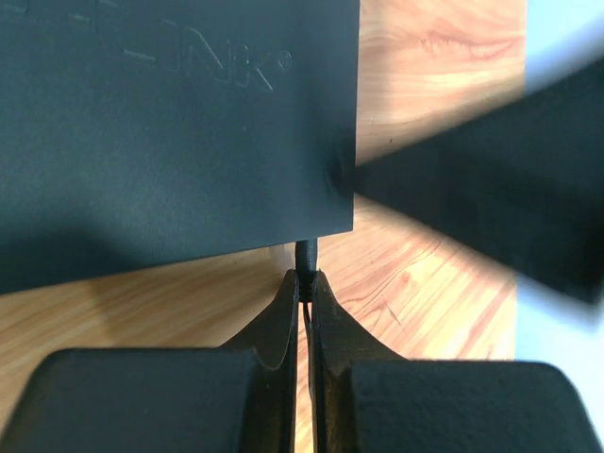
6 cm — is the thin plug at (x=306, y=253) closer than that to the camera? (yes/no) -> No.
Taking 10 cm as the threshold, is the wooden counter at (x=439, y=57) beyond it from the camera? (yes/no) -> Yes.
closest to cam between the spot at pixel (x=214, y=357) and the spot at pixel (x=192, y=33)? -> The spot at pixel (x=214, y=357).
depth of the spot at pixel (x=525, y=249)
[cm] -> 9.9 cm.
